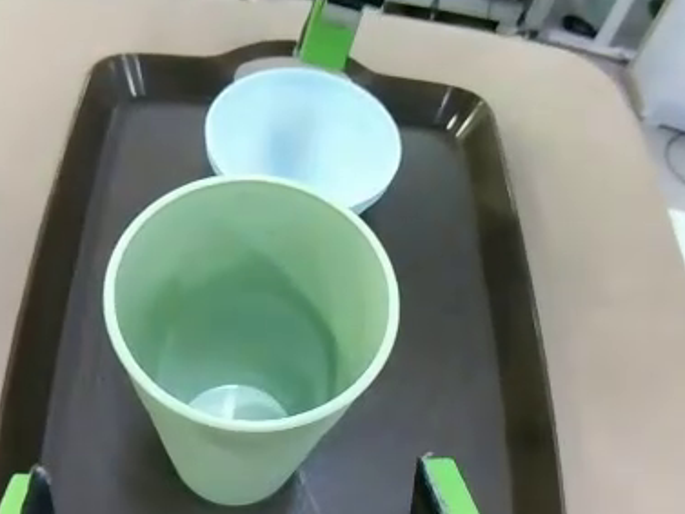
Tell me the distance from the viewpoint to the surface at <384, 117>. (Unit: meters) Approx. 0.398 m.
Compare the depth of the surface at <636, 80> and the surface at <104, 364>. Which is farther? The surface at <636, 80>.
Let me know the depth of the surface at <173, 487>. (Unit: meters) Approx. 0.308 m.
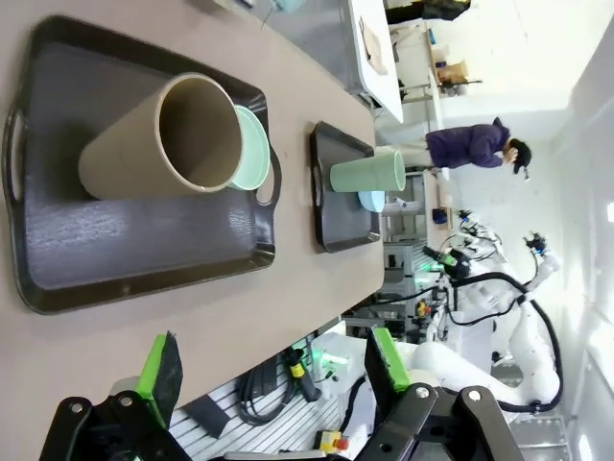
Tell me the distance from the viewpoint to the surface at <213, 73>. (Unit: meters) Approx. 0.438 m.
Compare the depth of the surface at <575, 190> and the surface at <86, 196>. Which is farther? The surface at <575, 190>.
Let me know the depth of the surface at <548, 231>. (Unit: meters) Approx. 3.549 m.
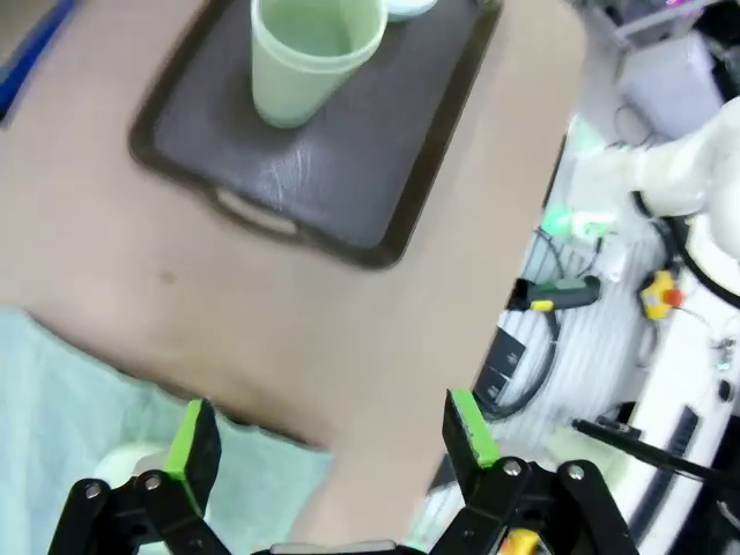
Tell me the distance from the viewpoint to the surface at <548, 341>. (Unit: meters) Approx. 0.693 m.
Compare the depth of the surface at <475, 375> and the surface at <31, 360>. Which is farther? The surface at <475, 375>.
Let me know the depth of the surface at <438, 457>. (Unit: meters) Approx. 0.475 m.
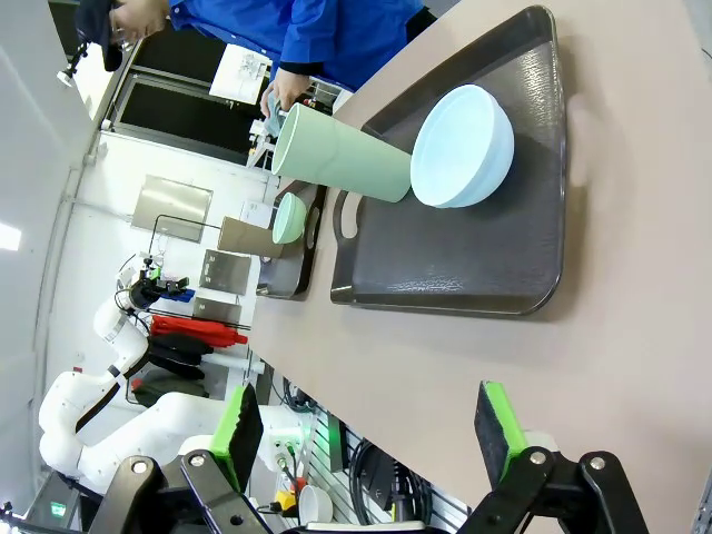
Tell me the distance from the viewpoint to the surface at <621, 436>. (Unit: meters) Approx. 0.197 m.
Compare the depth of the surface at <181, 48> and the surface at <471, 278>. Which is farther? The surface at <181, 48>.
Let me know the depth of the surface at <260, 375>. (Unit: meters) Approx. 4.495 m.
